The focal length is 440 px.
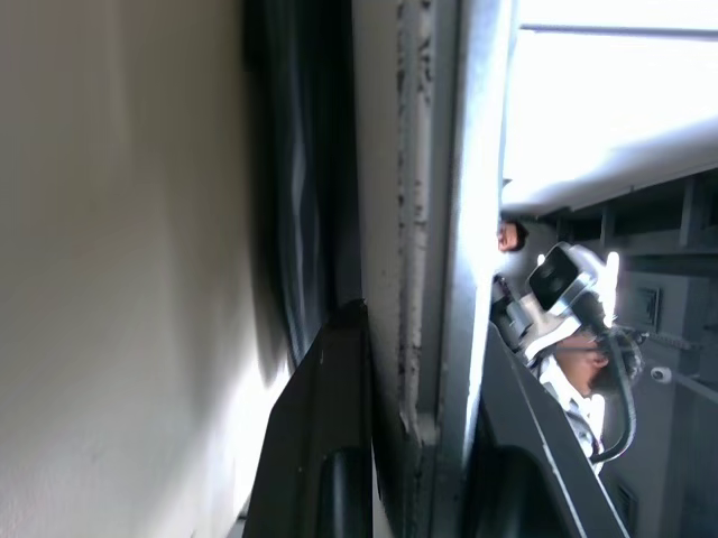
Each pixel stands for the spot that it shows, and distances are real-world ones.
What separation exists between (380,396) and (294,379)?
1.4cm

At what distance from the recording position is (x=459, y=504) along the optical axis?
0.206ft

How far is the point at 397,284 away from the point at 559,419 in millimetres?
32

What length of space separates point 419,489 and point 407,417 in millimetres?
11

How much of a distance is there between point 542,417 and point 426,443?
0.019m

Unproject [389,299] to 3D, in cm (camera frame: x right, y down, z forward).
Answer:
(0.4, 0.5, 6.4)

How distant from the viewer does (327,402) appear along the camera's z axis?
0.213ft

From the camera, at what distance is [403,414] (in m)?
0.061

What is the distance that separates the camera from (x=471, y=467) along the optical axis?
6.2 cm

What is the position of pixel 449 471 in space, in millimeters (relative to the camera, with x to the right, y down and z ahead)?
(12, 28, 60)

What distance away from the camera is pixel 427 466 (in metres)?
0.060

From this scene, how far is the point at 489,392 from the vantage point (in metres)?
0.065

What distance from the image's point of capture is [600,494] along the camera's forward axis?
0.057 m

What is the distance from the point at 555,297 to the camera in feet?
1.061

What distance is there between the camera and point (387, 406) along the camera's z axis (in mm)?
67

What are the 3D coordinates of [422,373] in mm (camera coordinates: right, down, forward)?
(8, 14, 57)

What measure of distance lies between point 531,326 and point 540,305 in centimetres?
1.8

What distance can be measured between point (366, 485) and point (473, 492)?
0.052ft
